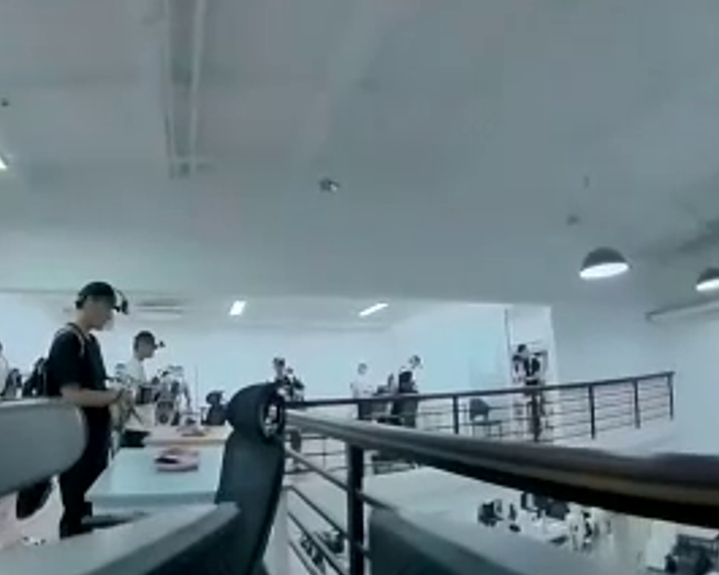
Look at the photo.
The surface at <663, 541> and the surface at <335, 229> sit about 7.04 m from each other.
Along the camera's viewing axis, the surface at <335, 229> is 4.68 m out.
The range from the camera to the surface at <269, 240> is 4.42 m.
